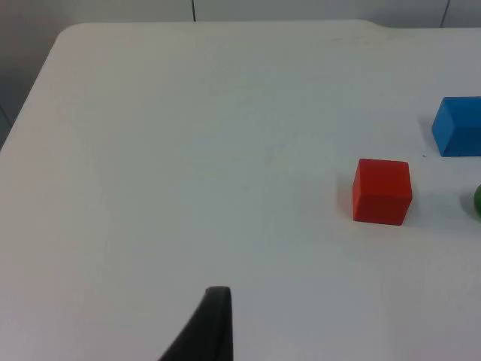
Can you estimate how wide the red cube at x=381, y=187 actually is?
6.1 centimeters
